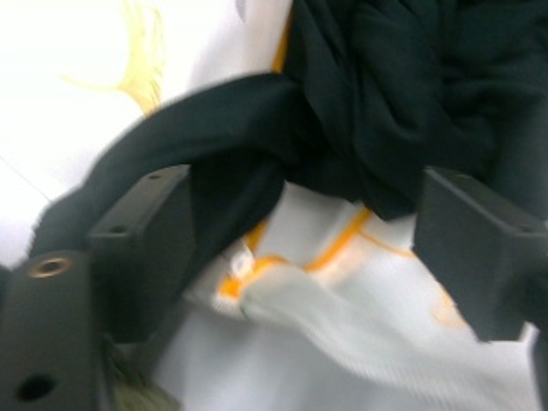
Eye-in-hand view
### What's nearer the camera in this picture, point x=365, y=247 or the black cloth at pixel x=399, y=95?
black cloth at pixel x=399, y=95

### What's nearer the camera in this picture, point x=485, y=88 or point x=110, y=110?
point x=485, y=88

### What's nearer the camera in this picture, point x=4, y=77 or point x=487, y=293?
point x=487, y=293

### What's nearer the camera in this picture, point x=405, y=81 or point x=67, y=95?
point x=405, y=81

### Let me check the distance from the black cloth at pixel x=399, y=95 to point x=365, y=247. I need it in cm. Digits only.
6.9

